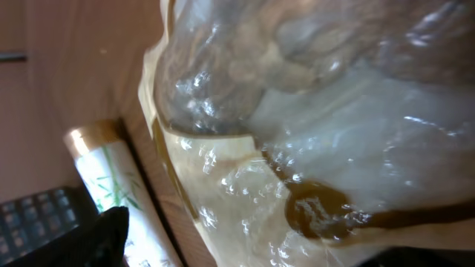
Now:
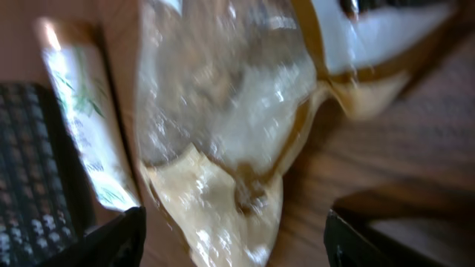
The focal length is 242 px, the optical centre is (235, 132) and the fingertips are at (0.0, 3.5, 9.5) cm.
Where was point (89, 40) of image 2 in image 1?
[113, 135]
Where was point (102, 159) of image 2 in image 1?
[148, 256]
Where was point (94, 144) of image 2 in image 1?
[136, 241]
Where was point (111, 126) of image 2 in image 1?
[151, 216]
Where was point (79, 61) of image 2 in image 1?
[108, 159]
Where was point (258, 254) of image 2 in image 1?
out of view
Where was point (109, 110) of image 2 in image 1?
[145, 200]
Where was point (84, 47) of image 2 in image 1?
[110, 144]
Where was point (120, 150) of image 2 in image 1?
[165, 241]
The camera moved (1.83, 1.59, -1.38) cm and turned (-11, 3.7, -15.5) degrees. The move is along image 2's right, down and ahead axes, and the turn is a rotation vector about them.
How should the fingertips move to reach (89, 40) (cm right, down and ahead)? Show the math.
In image 1: (113, 135)
Lens distortion: small, but the parallax is too slight for a reliable depth
Depth by eye ≈ 23.0 cm
Right of the camera ≈ -14.1 cm
Down from the camera ≈ -8.9 cm
From the fingertips = (right, down, depth) - fingertips = (-14.1, -8.9, 23.0) - (0.0, 3.5, 9.5) = (-14.1, -12.4, 13.5) cm
Between the fingers? no
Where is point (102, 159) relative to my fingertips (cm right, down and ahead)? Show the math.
In image 1: (148, 256)
Lens distortion: small
With the camera's turn undone = (148, 256) rotated by (11, -3.7, 15.5) degrees = (113, 177)
Shift in y = 177 - 159 = 18 px
Pixels from centre = 177 - 132 = 45 px
Depth = (focal length · move down - pixels from centre · move ahead) / shift = (242 · 1.59 - 45 · (-1.38)) / 18 = (384.78 - (-62.1)) / 18 = 446.88 / 18 = 24.8 cm
Right of the camera ≈ -13.8 cm
Down from the camera ≈ 2.8 cm
From the fingertips = (right, down, depth) - fingertips = (-13.8, 2.8, 24.8) - (0.0, 3.5, 9.5) = (-13.8, -0.7, 15.3) cm
Between the fingers? no
